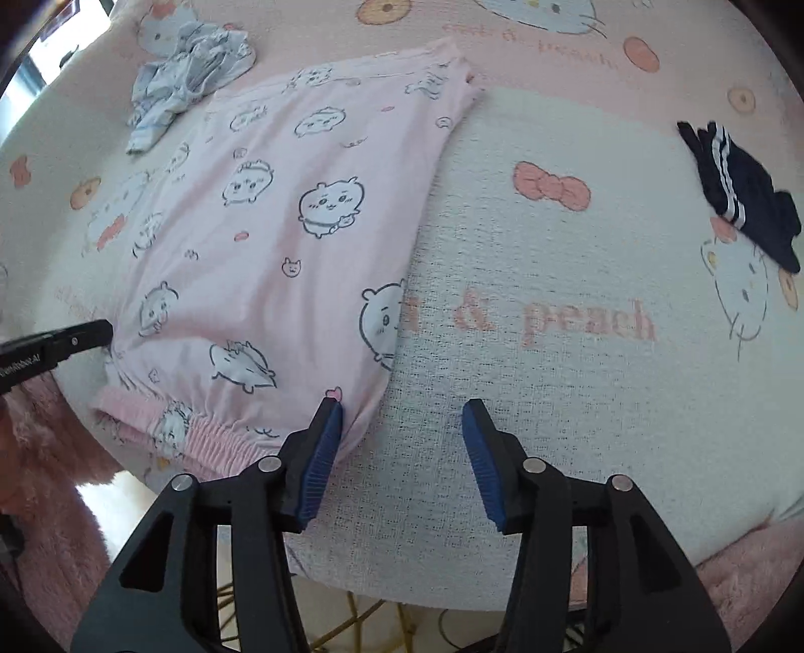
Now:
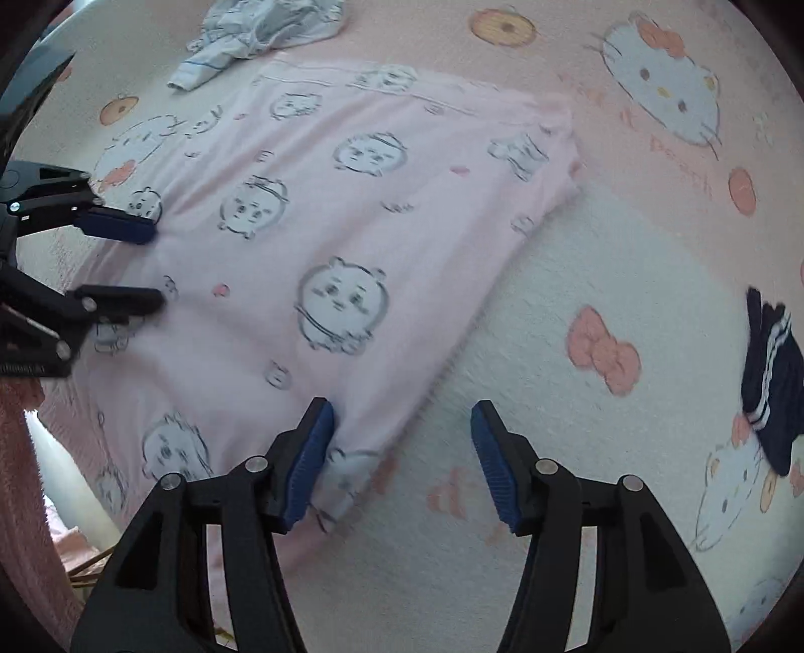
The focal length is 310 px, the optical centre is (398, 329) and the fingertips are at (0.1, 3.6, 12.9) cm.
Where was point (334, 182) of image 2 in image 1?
[302, 145]
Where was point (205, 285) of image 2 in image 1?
[226, 239]
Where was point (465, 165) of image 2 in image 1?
[389, 105]
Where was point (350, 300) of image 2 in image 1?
[338, 200]
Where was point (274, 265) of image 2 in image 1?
[277, 206]
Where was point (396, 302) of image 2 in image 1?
[370, 189]
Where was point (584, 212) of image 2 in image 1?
[493, 106]
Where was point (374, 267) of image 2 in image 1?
[348, 178]
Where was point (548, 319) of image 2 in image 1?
[491, 175]
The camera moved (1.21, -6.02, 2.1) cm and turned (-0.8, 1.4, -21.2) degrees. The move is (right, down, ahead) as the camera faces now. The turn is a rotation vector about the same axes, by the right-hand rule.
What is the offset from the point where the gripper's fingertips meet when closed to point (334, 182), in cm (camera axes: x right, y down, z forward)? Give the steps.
Match in image 1: (302, 145)
Lens distortion: too large to triangulate
Depth ≈ 15.4 cm
Right of the camera ≈ -3.5 cm
Down from the camera ≈ -8.1 cm
Offset = (right, down, depth) − fingertips = (-3.5, -8.1, 15.4) − (0.1, 3.6, 12.9) = (-3.6, -11.7, 2.5) cm
Between the fingers? no
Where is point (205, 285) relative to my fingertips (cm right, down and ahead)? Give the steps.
Match in image 1: (226, 239)
Lens distortion: too large to triangulate
Depth ≈ 14.1 cm
Right of the camera ≈ -10.3 cm
Down from the camera ≈ -2.4 cm
Offset = (right, down, depth) − fingertips = (-10.3, -2.4, 14.1) − (0.1, 3.6, 12.9) = (-10.4, -6.0, 1.2) cm
Between the fingers? no
